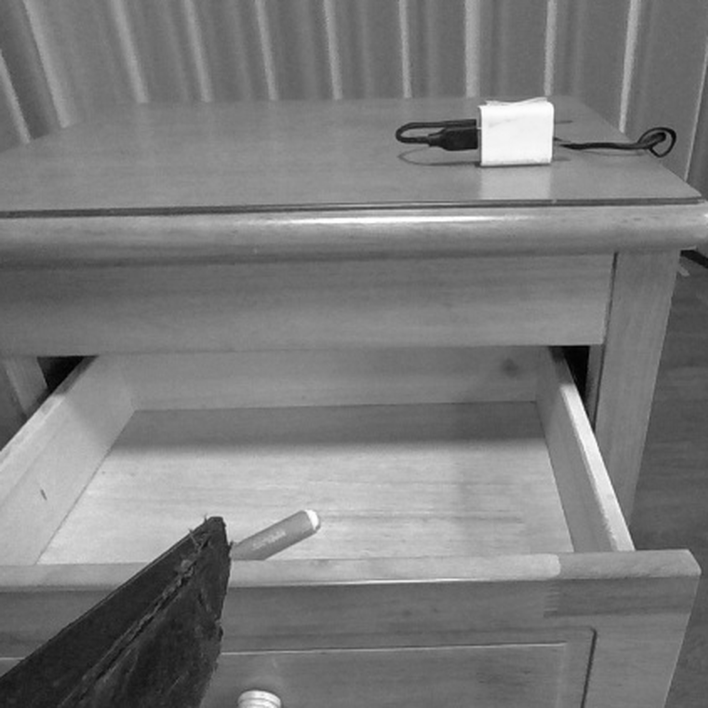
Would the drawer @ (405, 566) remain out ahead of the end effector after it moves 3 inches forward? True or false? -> true
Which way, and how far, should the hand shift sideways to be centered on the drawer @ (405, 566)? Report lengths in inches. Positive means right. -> -0.8
